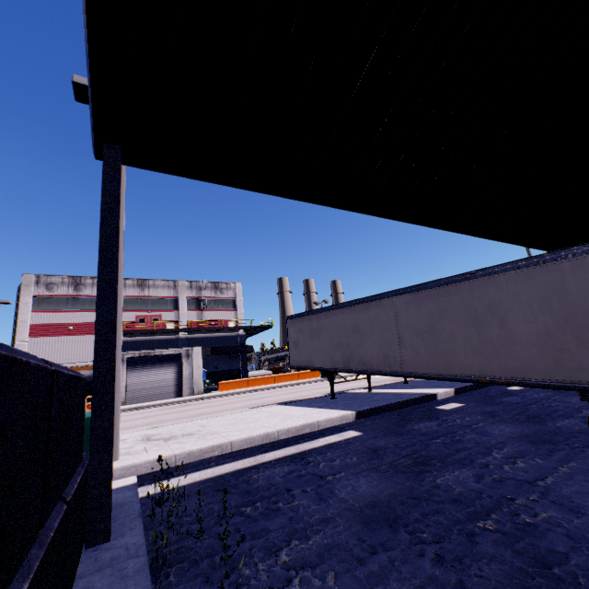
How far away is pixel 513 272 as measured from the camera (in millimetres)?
6828

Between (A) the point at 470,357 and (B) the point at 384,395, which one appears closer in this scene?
(A) the point at 470,357

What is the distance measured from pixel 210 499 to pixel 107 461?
94.8 inches

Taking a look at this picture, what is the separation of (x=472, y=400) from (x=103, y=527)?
39.9 ft

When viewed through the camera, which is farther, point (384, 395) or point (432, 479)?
point (384, 395)

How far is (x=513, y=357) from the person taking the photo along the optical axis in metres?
6.81

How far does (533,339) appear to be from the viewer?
6480 millimetres

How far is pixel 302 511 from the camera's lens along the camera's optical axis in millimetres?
4648

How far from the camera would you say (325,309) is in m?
13.2

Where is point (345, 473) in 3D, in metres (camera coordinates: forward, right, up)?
(5.89, 1.02, -3.58)

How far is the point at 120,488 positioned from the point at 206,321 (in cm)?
3645

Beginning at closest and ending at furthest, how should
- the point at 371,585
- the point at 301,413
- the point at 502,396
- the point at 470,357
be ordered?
the point at 371,585 < the point at 470,357 < the point at 301,413 < the point at 502,396

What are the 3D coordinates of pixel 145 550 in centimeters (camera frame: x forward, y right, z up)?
(322, -162, -280)

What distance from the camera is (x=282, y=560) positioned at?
359 centimetres

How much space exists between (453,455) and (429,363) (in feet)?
9.15

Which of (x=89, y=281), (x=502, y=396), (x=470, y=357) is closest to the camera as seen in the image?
(x=470, y=357)

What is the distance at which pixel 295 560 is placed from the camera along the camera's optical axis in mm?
3584

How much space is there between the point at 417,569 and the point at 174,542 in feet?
10.5

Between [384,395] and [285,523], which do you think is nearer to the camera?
[285,523]

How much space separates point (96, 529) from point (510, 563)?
473 centimetres

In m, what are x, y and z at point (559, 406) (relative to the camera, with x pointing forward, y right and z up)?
(9.52, 8.56, -3.62)

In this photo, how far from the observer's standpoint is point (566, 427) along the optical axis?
746 cm

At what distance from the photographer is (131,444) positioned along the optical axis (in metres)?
8.02
